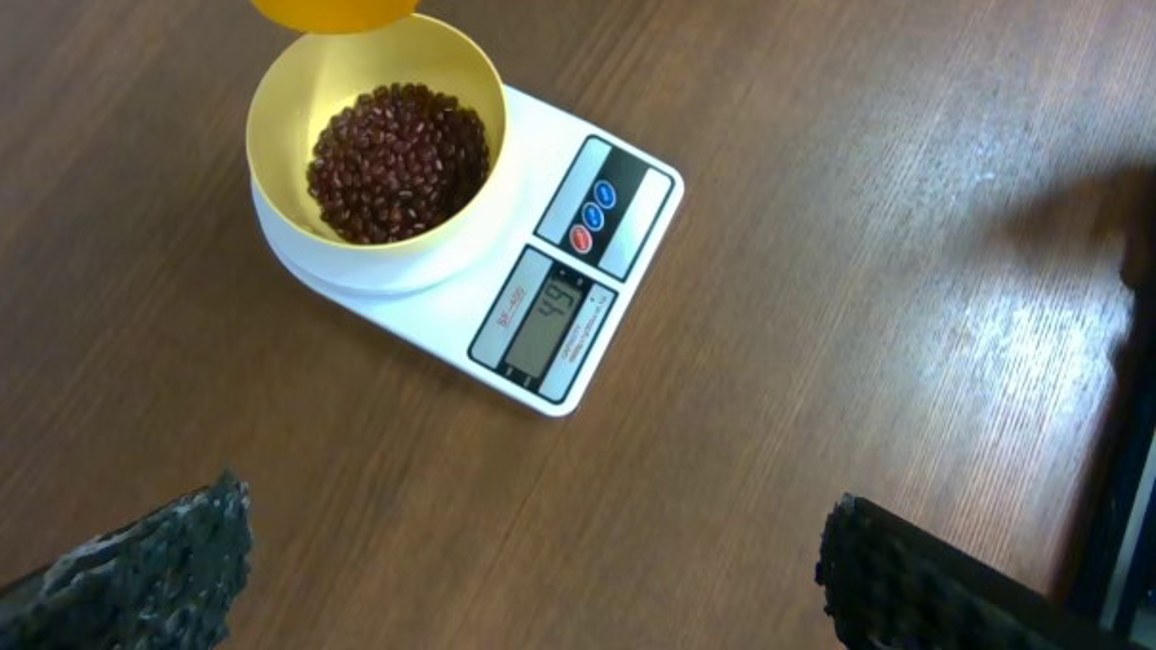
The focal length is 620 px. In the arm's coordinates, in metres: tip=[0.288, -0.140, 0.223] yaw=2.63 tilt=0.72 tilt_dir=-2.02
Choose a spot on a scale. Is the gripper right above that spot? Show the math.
Scale: at (516, 318)
Where the gripper would land: (567, 489)
Gap right in the picture: about -0.027 m
Gap up in the picture: about 0.086 m
Picture right, in the arm's axes = (cos(yaw), sin(yaw)) = (cos(2.63), sin(2.63)) = (-0.872, 0.490)
Picture up, in the arm's axes = (-sin(yaw), cos(yaw)) = (-0.490, -0.872)
Move = gap right * picture right + gap up * picture up = -0.027 * (-0.872, 0.490) + 0.086 * (-0.490, -0.872) = (-0.019, -0.088) m
New position = tip + move = (0.288, -0.140) + (-0.019, -0.088) = (0.269, -0.228) m
Length of the move = sqrt((-0.019)^2 + (-0.088)^2) = 0.090 m
Lined up (within 0.02 m)? 0.090 >= 0.02, so no
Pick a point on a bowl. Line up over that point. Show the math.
Bowl: at (329, 67)
Where the gripper would land: (567, 489)
Gap right in the picture: about -0.118 m
Gap up in the picture: about 0.202 m
Picture right, in the arm's axes = (cos(yaw), sin(yaw)) = (cos(2.63), sin(2.63)) = (-0.872, 0.490)
Picture up, in the arm's axes = (-sin(yaw), cos(yaw)) = (-0.490, -0.872)
Move = gap right * picture right + gap up * picture up = -0.118 * (-0.872, 0.490) + 0.202 * (-0.490, -0.872) = (0.004, -0.234) m
New position = tip + move = (0.288, -0.140) + (0.004, -0.234) = (0.292, -0.374) m
Length of the move = sqrt(0.004^2 + (-0.234)^2) = 0.234 m
Lined up before the move (within 0.02 m)? 0.234 >= 0.02, so no
